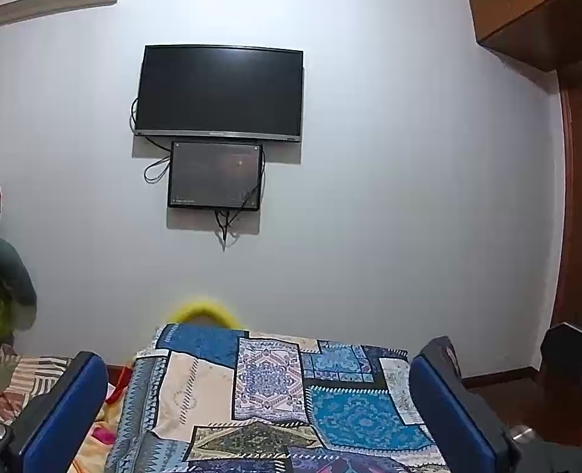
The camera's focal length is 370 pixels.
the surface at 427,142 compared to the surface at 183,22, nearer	surface at 183,22
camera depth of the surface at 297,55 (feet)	5.1
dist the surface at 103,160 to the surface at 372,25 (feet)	4.9
